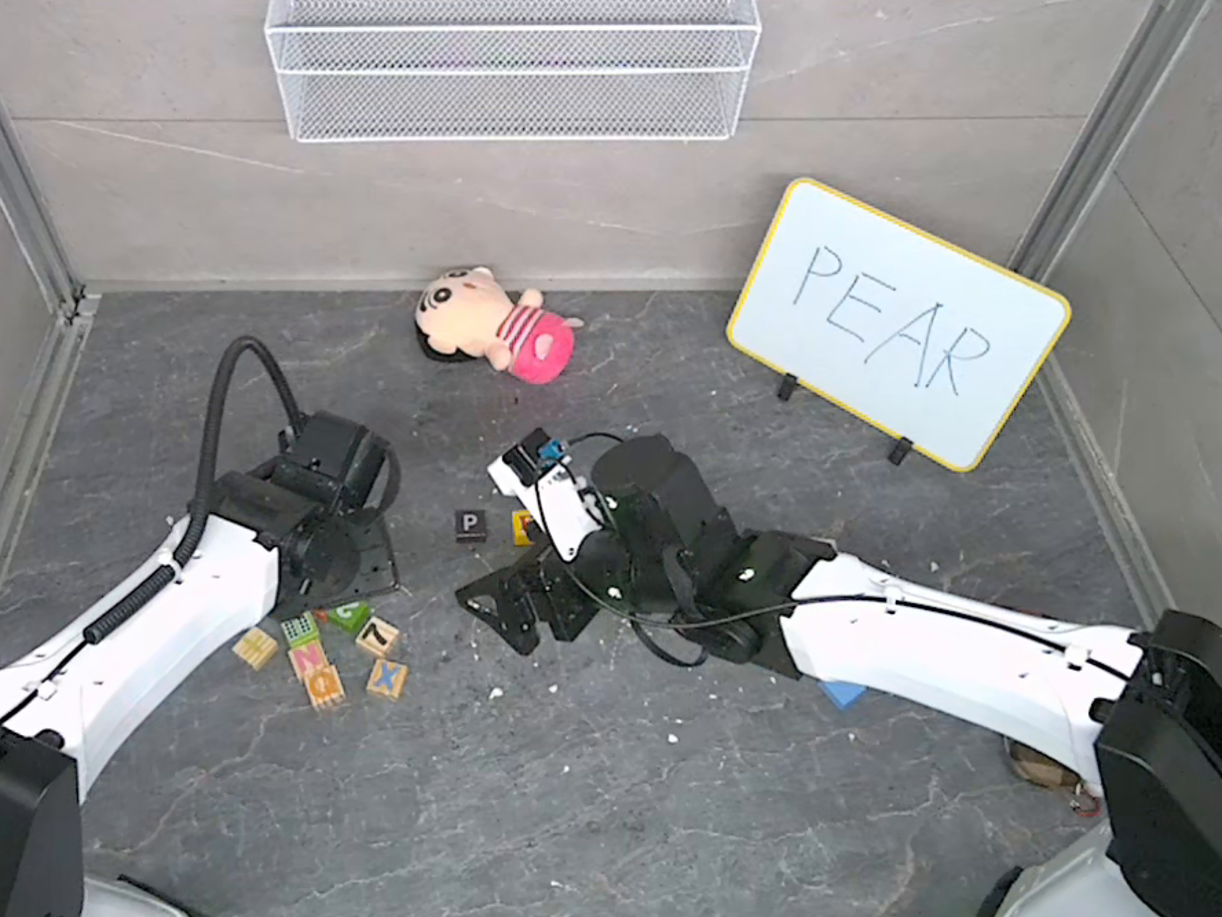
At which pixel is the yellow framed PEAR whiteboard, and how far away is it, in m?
(944, 350), 1.019 m
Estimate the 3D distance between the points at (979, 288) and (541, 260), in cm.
49.8
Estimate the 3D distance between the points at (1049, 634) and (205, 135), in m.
0.93
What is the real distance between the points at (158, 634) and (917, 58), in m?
0.92
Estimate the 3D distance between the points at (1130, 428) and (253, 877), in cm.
100.0
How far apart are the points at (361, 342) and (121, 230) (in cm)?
32.4
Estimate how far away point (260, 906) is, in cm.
80.0
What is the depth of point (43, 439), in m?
1.11
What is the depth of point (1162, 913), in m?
0.48
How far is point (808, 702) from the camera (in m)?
0.91
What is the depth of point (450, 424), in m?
1.11
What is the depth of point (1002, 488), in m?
1.06
